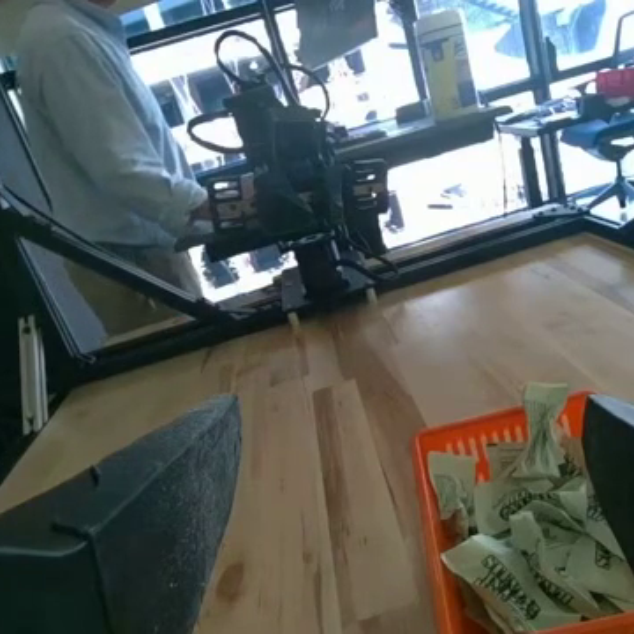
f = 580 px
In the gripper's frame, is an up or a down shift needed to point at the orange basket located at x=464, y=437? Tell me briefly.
It's down in the gripper's frame.

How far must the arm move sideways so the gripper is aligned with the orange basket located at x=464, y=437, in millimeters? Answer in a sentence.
The left/right displacement of the orange basket located at x=464, y=437 relative to the tool tip is 49mm right.

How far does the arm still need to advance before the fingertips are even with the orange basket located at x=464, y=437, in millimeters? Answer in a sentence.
In the pointing direction, the distance still to close between the jaws and the orange basket located at x=464, y=437 is 204mm.

